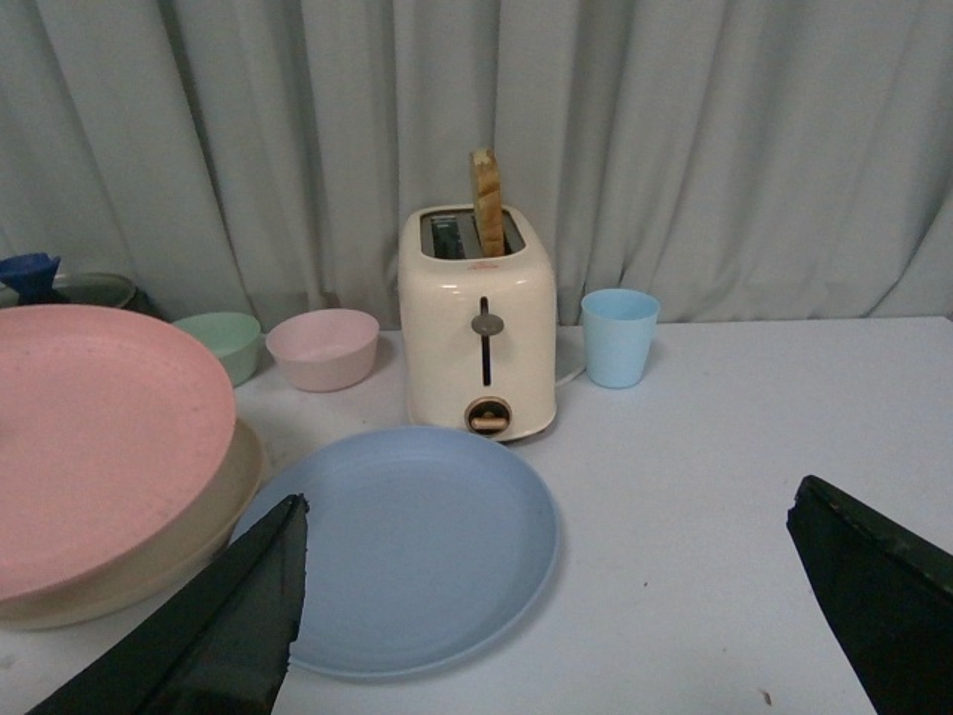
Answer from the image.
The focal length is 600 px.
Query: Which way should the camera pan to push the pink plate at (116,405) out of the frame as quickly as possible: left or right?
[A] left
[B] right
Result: [B] right
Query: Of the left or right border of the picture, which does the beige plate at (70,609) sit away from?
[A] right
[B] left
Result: [A] right
